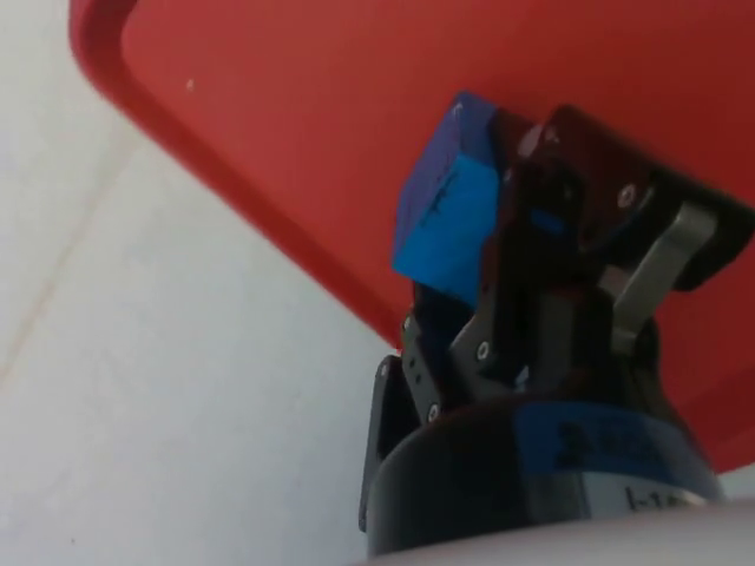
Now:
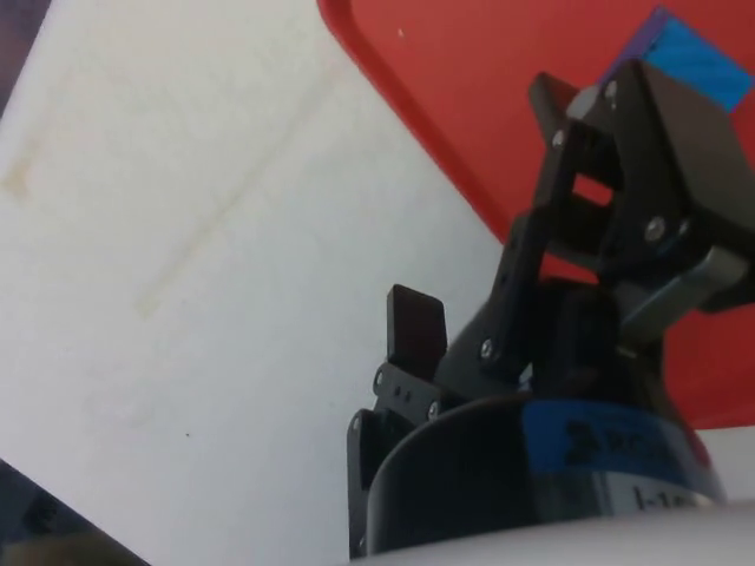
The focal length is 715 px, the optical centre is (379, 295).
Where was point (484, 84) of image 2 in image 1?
[298, 132]
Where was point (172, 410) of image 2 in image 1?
[46, 508]
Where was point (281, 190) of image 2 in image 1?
[97, 270]
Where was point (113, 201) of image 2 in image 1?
out of view
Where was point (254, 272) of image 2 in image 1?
[92, 360]
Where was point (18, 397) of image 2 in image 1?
out of view
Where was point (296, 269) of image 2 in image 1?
[139, 352]
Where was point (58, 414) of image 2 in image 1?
out of view
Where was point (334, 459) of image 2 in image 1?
[232, 540]
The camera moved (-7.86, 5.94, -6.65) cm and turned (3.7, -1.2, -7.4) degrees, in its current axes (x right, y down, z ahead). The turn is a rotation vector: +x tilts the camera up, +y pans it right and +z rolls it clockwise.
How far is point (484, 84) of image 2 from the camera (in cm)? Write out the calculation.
In image 1: (298, 132)
Lens distortion: small
Without the rotation = (298, 132) rotated by (-3.7, 1.2, 7.4) degrees = (332, 172)
Parallax in x = 332 - 484 = -152 px
Pixels from centre = 332 - 379 = -47 px
Depth = (focal length · move right - pixels from centre · move ahead) / parallax = (715 · (-7.86) - (-47) · (-6.65)) / (-152) = (-5619.9 - 312.55) / (-152) = -5932.45 / (-152) = 39.0 cm
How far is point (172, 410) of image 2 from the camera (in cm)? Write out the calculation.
In image 1: (46, 508)
Lens distortion: small
Without the rotation = (46, 508) rotated by (-3.7, 1.2, 7.4) degrees = (30, 512)
Parallax in x = 30 - 172 = -142 px
Pixels from centre = 30 - 379 = -349 px
Depth = (focal length · move right - pixels from centre · move ahead) / parallax = (715 · (-7.86) - (-349) · (-6.65)) / (-142) = (-5619.9 - 2320.85) / (-142) = -7940.75 / (-142) = 55.9 cm
